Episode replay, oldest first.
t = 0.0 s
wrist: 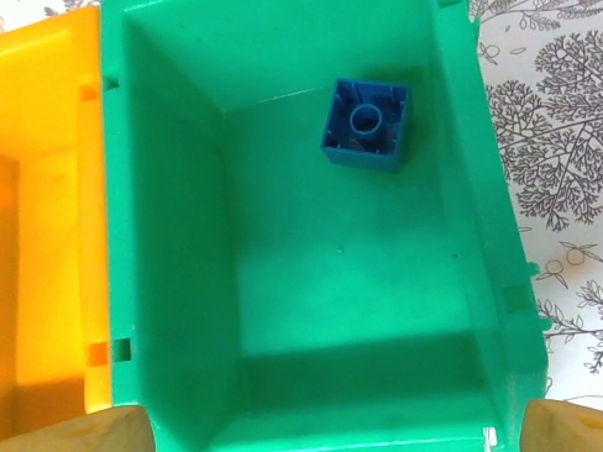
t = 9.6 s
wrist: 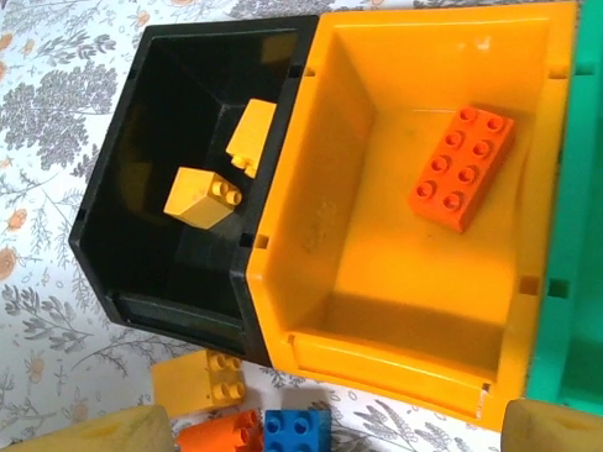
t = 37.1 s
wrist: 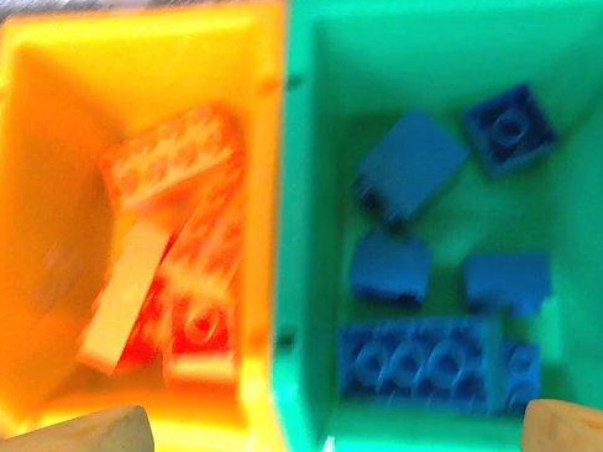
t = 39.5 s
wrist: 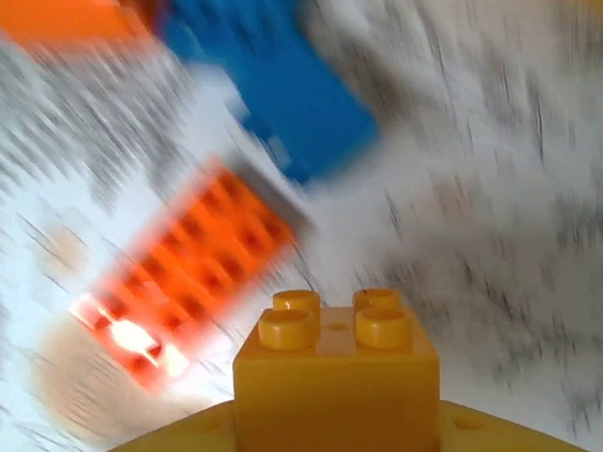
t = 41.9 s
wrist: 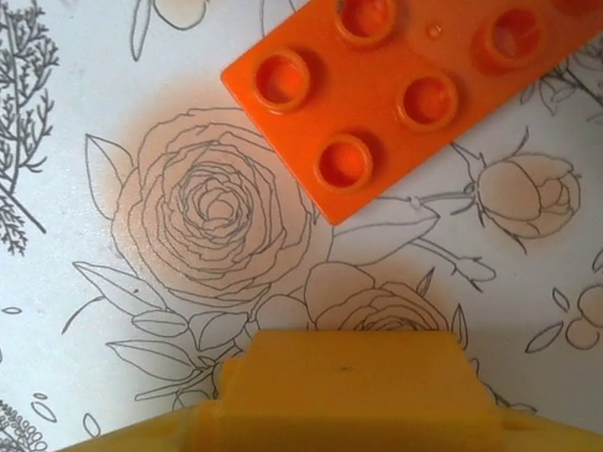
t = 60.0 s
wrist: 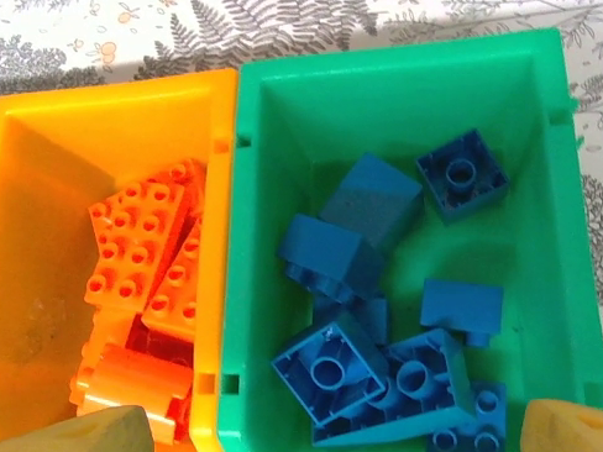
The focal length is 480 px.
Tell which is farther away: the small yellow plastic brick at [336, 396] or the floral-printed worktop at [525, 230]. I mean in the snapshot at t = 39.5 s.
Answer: floral-printed worktop
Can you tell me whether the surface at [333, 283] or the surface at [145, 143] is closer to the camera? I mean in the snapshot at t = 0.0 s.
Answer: surface at [145, 143]
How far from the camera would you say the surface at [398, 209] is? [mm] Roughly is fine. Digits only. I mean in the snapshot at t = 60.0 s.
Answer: 208
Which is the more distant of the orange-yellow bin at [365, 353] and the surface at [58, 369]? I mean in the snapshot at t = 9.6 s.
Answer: surface at [58, 369]
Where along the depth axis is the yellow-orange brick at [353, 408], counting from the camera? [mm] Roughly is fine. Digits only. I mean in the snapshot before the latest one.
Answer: 64
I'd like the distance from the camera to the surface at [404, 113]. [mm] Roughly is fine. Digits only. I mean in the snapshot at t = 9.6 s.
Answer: 296
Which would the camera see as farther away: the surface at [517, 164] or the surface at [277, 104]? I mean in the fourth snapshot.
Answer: surface at [517, 164]
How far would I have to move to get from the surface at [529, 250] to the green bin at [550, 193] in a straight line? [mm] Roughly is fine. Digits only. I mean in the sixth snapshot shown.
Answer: 38
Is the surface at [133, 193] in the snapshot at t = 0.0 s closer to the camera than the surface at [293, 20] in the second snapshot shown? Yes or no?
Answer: Yes
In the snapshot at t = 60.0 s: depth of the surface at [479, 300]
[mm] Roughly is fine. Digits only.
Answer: 188
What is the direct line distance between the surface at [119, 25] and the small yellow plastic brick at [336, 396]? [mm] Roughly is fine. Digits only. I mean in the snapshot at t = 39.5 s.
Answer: 109
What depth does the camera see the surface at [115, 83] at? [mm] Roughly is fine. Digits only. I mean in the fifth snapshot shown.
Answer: 91
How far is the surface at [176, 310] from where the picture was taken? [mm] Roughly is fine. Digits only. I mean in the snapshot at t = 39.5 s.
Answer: 138
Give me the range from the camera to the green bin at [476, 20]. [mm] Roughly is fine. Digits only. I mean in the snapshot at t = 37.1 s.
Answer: 167
